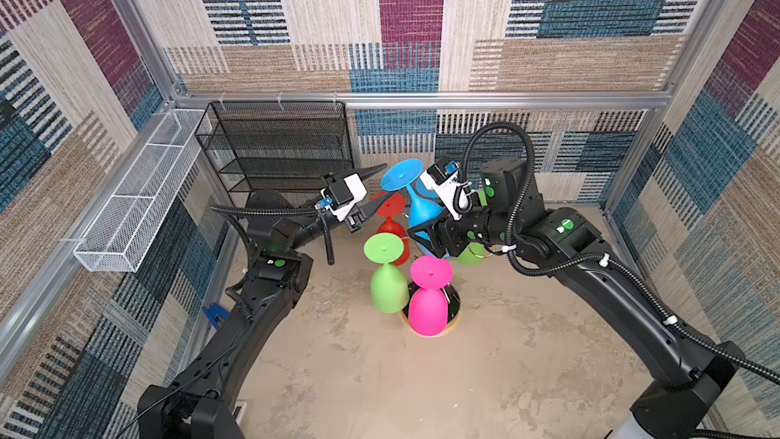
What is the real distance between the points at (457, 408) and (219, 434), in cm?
55.6
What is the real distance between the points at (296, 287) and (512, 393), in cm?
55.9
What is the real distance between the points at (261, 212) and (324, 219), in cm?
9.8
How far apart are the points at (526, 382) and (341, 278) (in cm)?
53.2
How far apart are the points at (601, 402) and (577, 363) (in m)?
0.09
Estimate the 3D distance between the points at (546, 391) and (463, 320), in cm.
24.3
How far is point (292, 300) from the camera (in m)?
0.58
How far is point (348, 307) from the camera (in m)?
1.02
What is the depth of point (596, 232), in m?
0.50
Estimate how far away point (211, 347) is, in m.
0.48
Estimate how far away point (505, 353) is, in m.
0.93
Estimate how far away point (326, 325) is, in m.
0.98
